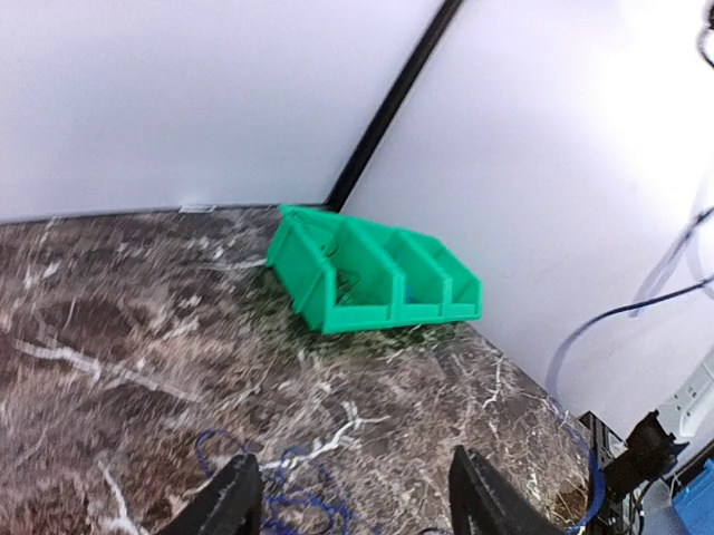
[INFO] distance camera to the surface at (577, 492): 0.409 meters
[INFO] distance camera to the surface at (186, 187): 0.537 meters
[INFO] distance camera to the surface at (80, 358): 0.252 meters
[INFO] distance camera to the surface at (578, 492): 0.408 meters
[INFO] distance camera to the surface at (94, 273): 0.329 meters
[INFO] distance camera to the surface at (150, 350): 0.301 meters
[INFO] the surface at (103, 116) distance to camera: 0.357 meters
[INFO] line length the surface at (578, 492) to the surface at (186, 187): 0.729 meters
